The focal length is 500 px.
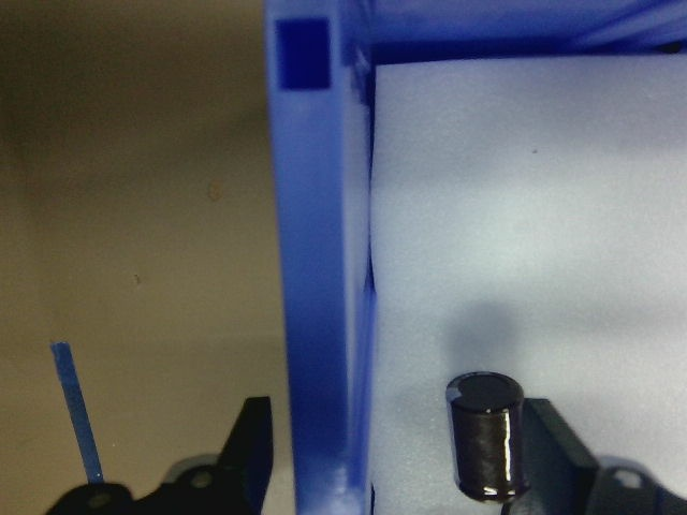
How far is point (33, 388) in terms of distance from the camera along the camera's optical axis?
0.258 meters

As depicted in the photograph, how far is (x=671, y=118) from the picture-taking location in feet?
0.576

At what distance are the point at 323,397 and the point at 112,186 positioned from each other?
0.180 metres

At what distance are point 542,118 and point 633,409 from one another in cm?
12.6

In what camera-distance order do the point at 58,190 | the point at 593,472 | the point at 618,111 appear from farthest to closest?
the point at 58,190
the point at 618,111
the point at 593,472

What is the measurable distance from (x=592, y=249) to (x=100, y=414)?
0.248 m

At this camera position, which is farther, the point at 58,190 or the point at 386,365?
the point at 58,190

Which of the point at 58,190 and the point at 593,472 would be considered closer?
the point at 593,472

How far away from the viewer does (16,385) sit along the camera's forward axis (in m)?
0.259

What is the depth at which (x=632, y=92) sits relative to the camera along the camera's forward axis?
17.4cm

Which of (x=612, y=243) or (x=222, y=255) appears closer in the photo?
(x=612, y=243)

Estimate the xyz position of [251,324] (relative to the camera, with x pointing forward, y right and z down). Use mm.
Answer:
(239, -46, 32)

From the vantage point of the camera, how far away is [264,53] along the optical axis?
0.681 feet

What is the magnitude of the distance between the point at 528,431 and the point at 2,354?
0.840 ft

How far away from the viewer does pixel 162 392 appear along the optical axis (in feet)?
0.828

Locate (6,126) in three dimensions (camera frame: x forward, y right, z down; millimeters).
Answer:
(224, -154, -60)

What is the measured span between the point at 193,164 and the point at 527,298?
0.504 feet

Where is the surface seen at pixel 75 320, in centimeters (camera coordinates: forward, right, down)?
(24.6, -13.5, 3.1)

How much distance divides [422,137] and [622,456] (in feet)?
0.521

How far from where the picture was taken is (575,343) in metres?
0.201

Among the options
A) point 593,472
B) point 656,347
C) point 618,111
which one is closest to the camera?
point 593,472

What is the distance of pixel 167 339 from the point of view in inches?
9.63

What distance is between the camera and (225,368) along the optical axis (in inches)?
9.69
